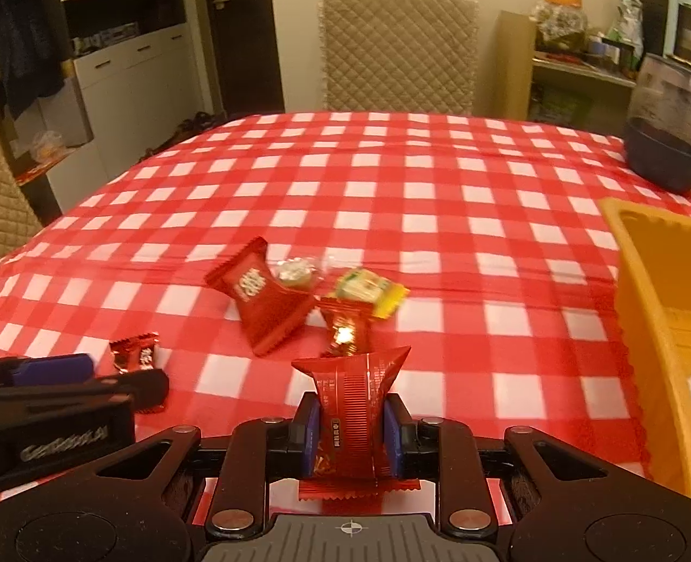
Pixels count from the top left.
the red snack packet at (x=353, y=412) camera distance	13 cm.
pixel (x=480, y=248) distance to camera	29 cm.
the orange basket at (x=645, y=279) distance from lens	16 cm.
camera range to pixel (x=366, y=509)	14 cm.
depth reading for pixel (x=268, y=154)	44 cm.
pixel (x=587, y=329) distance from viewpoint	22 cm.
